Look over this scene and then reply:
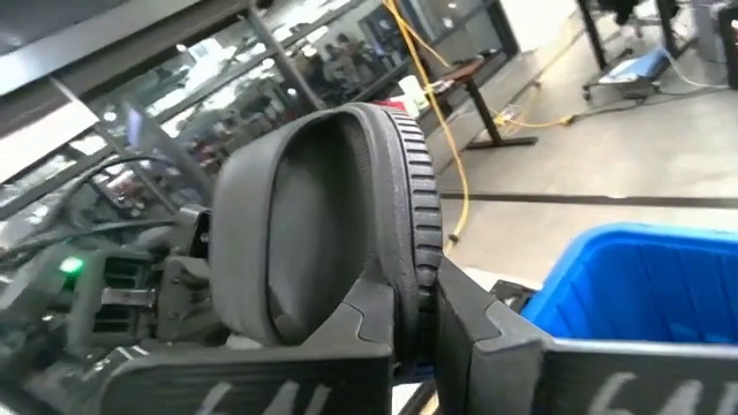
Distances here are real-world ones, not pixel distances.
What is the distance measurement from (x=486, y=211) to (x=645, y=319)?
2.134m

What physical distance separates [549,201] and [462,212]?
59.6 centimetres

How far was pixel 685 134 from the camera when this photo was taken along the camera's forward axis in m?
2.101

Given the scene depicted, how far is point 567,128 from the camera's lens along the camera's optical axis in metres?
2.853

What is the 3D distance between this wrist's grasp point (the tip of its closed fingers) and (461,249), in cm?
228.4

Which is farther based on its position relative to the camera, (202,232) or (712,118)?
(712,118)

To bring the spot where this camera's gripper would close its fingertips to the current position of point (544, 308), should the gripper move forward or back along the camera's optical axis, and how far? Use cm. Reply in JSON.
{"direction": "forward", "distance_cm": 27.6}

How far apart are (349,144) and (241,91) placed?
3653 millimetres

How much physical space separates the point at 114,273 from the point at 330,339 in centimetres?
24.0

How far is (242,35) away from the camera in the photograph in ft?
10.952

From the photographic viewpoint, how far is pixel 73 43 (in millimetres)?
2566

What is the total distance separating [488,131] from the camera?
3.223 metres

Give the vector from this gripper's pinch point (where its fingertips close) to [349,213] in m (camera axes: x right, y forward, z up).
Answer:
(-0.019, 0.014, 0.016)

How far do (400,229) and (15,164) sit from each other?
3.502 meters

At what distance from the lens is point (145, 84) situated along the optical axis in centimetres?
298.7

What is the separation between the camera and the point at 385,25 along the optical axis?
13.297 feet

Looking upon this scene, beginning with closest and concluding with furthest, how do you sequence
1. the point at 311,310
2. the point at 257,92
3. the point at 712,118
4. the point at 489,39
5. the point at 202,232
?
the point at 311,310 < the point at 202,232 < the point at 712,118 < the point at 257,92 < the point at 489,39

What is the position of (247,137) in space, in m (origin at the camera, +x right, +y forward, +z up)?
(-1.200, 3.483, 0.649)

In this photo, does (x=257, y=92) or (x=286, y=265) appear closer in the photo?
(x=286, y=265)

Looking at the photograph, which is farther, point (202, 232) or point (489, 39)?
point (489, 39)

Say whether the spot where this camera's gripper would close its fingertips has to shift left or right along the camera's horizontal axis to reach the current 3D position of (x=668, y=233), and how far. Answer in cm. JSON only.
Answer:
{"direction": "right", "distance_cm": 27.7}

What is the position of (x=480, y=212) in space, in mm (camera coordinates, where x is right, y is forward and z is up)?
(705, 2556, -35)

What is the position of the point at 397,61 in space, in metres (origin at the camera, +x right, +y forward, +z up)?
(0.229, 4.149, 1.614)

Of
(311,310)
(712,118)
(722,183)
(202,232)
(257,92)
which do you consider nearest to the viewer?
(311,310)

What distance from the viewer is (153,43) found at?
2.893 meters

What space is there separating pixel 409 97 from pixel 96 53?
230.5cm

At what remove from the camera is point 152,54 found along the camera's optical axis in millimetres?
2901
